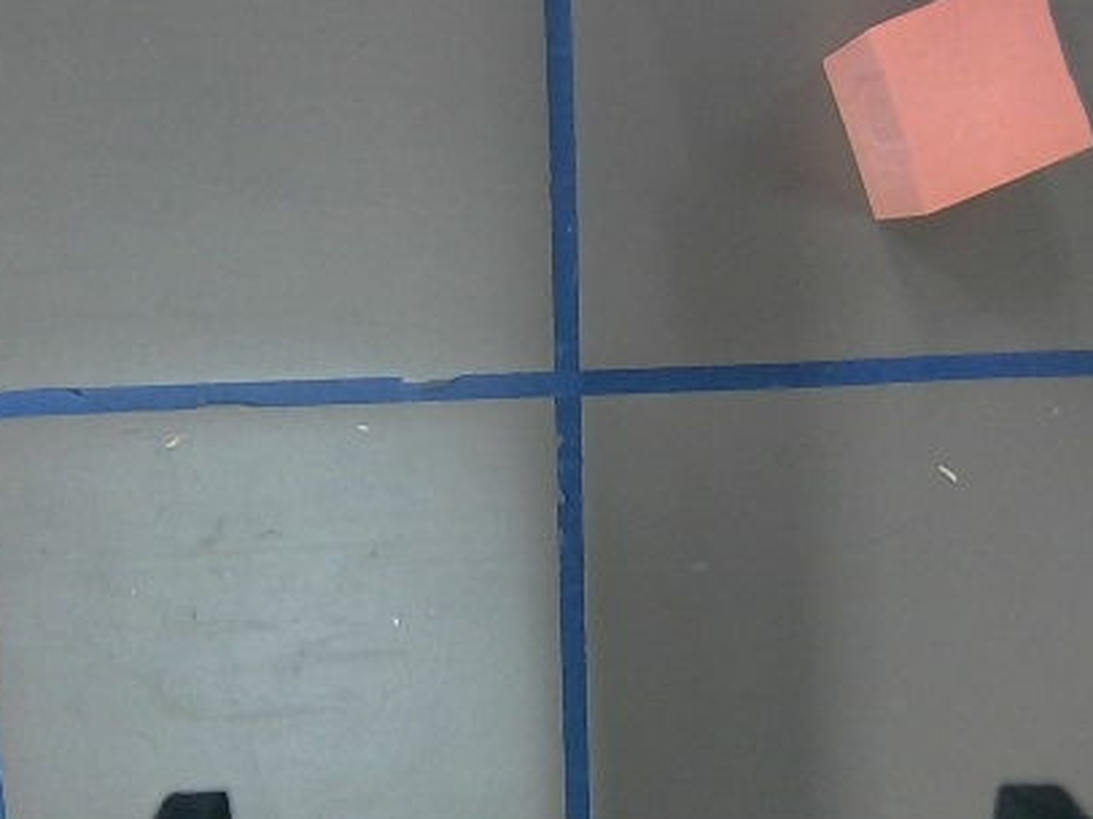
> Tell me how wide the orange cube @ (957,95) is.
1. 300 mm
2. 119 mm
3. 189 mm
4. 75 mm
4. 75 mm
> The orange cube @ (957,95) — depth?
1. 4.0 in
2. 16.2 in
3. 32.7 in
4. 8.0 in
2. 16.2 in
